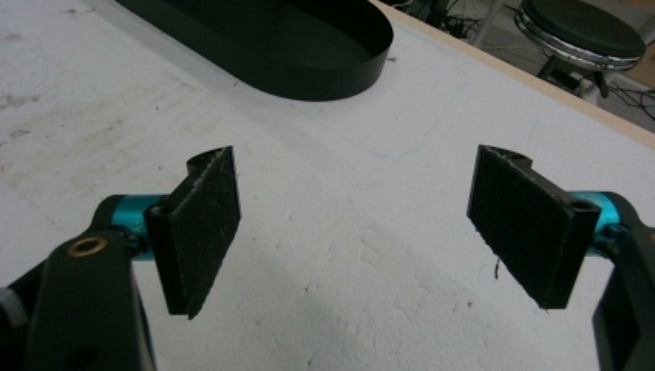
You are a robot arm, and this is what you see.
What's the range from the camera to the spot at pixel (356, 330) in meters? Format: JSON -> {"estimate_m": 0.159}
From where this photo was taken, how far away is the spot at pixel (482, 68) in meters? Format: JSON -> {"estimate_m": 0.342}
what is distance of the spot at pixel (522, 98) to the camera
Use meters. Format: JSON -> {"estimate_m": 0.320}
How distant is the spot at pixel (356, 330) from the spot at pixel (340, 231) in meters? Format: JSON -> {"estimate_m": 0.054}
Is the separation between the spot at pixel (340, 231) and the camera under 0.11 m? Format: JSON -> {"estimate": false}
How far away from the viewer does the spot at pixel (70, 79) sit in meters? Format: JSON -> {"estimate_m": 0.229}
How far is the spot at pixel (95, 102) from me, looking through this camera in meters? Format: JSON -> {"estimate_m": 0.219}
